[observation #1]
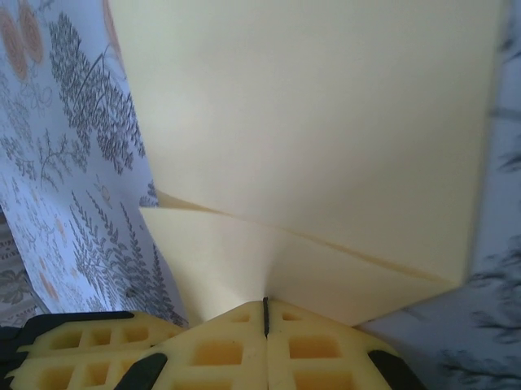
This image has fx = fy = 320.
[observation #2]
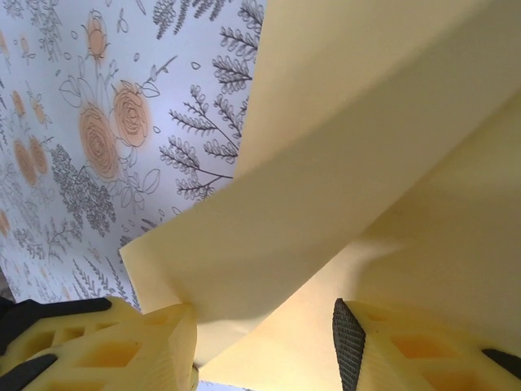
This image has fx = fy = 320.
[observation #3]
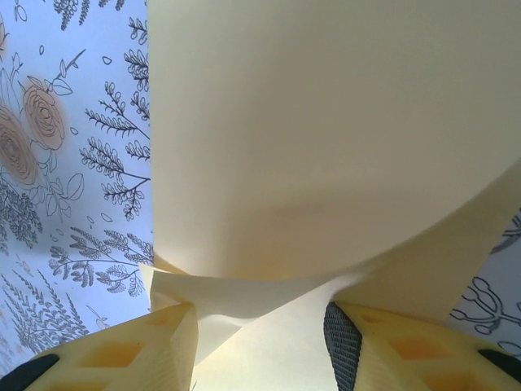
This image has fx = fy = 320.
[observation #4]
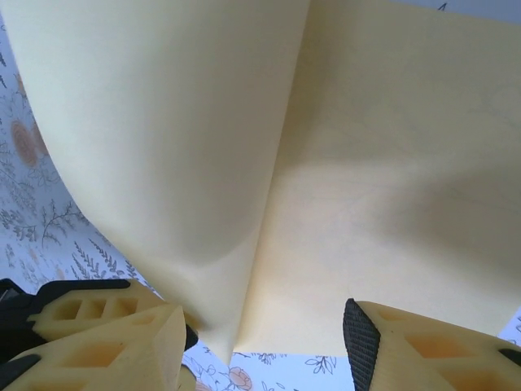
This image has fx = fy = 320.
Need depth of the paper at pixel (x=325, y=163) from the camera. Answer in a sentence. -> The z-distance from the camera to the paper at pixel (x=325, y=163) is 11.7 cm.
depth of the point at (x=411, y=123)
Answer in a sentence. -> The photo places the point at (x=411, y=123) at a depth of 9.7 cm.
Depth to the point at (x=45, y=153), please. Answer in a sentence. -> Relative to the camera, the point at (x=45, y=153) sits at a depth of 24.6 cm.
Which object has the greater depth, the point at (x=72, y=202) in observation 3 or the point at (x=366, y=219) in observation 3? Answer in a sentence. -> Comparing how far the point at (x=72, y=202) in observation 3 and the point at (x=366, y=219) in observation 3 are from the camera, the farther is the point at (x=72, y=202) in observation 3.
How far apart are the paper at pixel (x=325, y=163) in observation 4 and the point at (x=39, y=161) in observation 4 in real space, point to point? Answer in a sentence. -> The distance of the paper at pixel (x=325, y=163) in observation 4 from the point at (x=39, y=161) in observation 4 is about 25.1 cm.
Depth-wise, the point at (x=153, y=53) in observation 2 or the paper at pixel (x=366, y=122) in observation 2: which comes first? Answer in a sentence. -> Of the point at (x=153, y=53) in observation 2 and the paper at pixel (x=366, y=122) in observation 2, the lower depth value goes to the paper at pixel (x=366, y=122) in observation 2.
